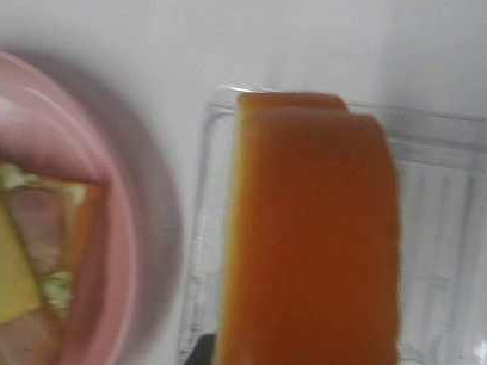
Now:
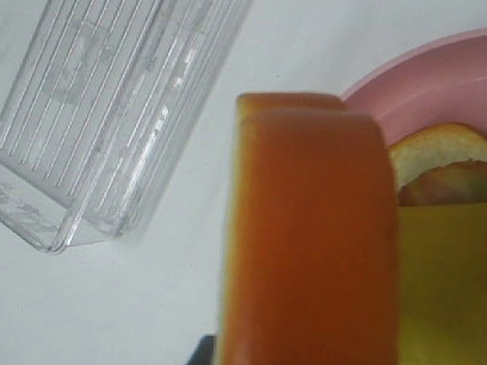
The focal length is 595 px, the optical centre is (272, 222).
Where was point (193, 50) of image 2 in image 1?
out of view
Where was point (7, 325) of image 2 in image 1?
out of view
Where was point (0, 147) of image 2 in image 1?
out of view
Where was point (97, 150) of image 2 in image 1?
out of view
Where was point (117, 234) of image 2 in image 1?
out of view
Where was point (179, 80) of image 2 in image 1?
out of view
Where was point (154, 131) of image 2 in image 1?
out of view
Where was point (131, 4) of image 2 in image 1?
out of view
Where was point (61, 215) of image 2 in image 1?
out of view
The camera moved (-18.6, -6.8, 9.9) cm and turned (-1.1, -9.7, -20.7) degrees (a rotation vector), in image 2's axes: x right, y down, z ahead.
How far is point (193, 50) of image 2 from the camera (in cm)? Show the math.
Match in image 1: out of view, so can't triangulate
Depth by eye ≈ 30.8 cm
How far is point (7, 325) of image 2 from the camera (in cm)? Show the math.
Match in image 1: out of view, so can't triangulate
Depth by eye ≈ 36.2 cm
